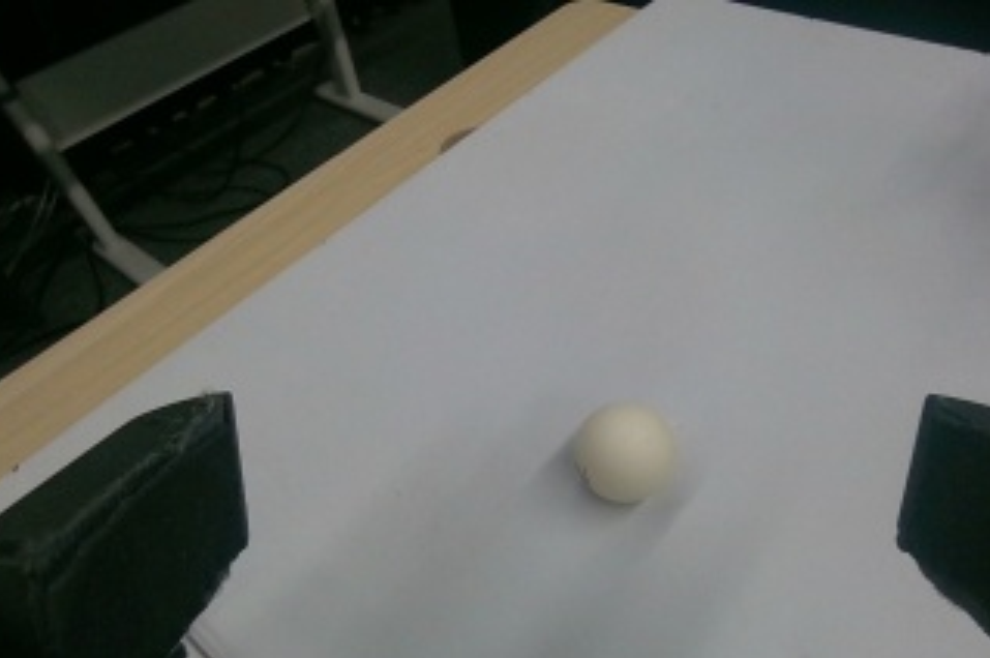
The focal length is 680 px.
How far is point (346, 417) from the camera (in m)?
0.330
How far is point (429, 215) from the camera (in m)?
0.421
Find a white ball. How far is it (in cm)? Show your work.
Pixel: (625, 445)
Edge pixels: (575, 453), (675, 453)
Size in the image = 675 − 575 = 100 px
Real size ≈ 3.9 cm
Depth = focal length × real size ÷ size in the image = 680 × 3.9 ÷ 100 = 26.5 cm
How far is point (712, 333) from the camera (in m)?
0.337
